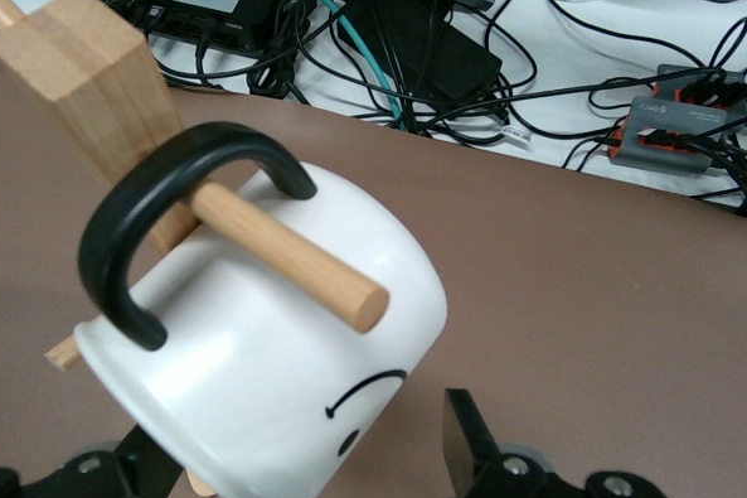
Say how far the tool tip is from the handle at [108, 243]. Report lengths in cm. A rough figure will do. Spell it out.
nine centimetres
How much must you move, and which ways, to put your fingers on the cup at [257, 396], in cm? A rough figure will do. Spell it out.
left one centimetre, up two centimetres and back four centimetres
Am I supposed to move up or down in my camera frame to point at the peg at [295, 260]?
up
